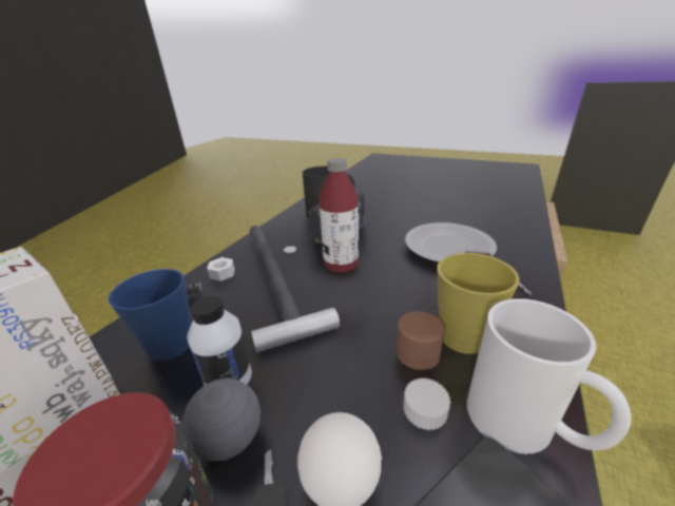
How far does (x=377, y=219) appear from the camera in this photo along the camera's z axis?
74.0 cm

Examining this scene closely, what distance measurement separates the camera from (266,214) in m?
2.753

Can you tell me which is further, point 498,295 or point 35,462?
point 498,295

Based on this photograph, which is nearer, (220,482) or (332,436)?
(332,436)

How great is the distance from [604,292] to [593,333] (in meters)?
0.380

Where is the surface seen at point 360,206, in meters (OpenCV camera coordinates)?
(0.048, -0.099, 0.679)

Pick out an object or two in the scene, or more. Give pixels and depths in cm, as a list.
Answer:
- plate [448, 240]: 63.0 cm
- bottle [339, 218]: 50.9 cm
- cylinder [420, 339]: 35.5 cm

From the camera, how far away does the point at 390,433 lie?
1.019 ft

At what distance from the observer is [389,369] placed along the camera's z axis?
1.233ft

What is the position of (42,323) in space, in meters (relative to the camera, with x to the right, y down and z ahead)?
(-0.185, 0.044, 0.204)

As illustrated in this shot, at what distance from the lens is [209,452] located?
26.5 cm

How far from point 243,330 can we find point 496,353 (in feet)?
1.035

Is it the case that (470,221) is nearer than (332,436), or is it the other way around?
(332,436)

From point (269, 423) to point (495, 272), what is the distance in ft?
1.003

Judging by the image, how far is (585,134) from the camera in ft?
6.701

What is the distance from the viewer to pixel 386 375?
0.369m

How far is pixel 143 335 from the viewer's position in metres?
0.373
